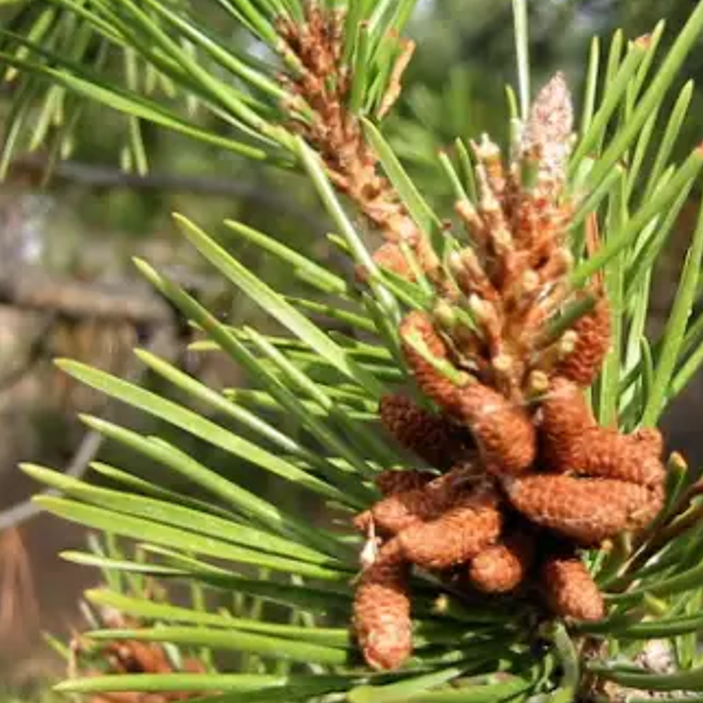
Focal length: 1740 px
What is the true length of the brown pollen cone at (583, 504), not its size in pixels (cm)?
1.2 centimetres
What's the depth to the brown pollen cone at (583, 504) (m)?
0.134 metres
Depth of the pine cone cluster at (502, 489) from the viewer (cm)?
13.9 centimetres
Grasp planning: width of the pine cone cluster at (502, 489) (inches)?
1.1 inches
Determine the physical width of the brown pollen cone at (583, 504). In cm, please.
0.5 centimetres
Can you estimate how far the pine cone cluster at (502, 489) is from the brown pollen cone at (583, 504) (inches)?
0.3 inches
